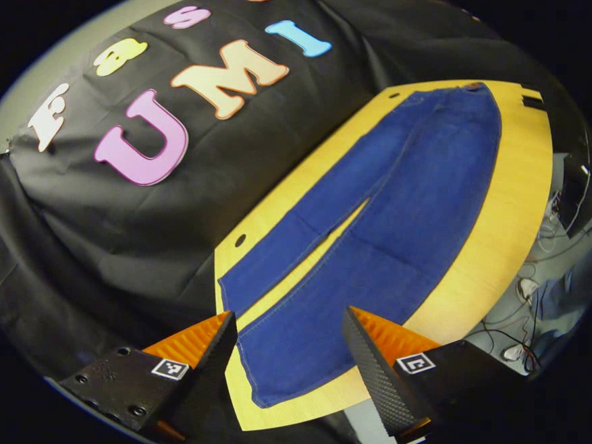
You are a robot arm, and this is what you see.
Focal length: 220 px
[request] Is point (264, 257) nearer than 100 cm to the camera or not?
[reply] yep
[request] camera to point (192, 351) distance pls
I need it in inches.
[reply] 3.1 in
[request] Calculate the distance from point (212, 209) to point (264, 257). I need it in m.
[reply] 0.366 m
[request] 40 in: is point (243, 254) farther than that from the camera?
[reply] nope
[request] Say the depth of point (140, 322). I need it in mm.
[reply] 587 mm
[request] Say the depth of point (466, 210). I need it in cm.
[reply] 22.9 cm
